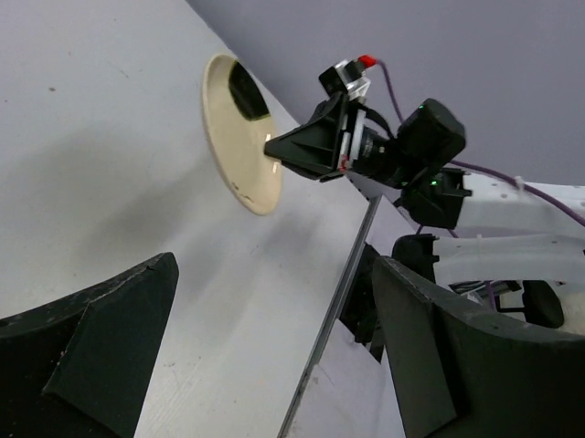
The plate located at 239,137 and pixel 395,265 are 270mm apart.
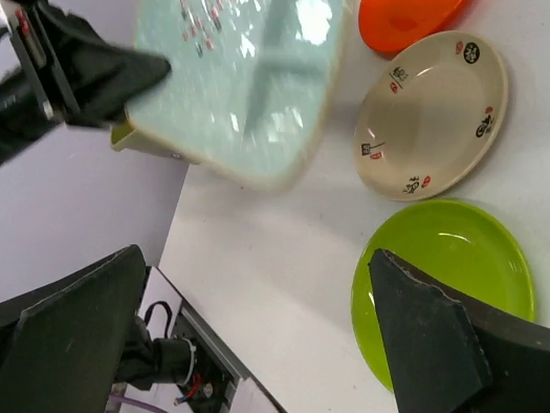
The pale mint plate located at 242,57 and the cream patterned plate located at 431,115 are 195mm apart.
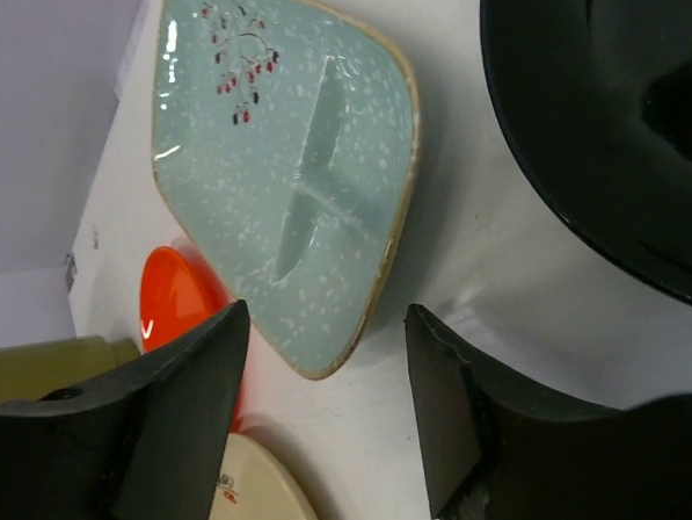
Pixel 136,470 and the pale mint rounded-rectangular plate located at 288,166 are 169mm apart.
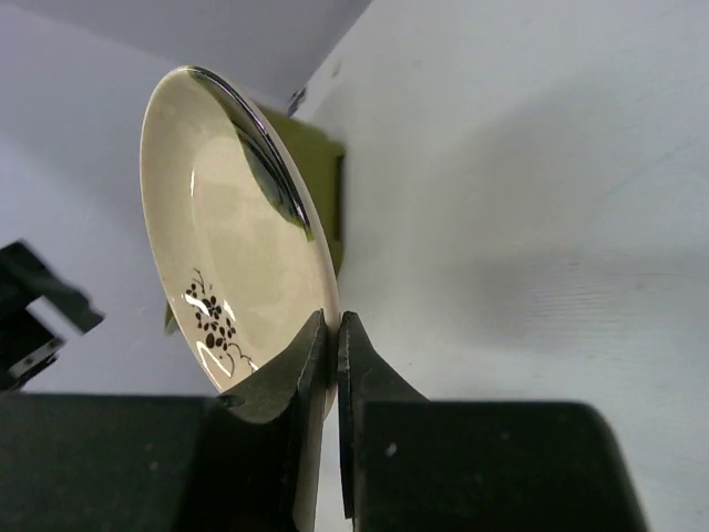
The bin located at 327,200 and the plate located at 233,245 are 352mm apart.
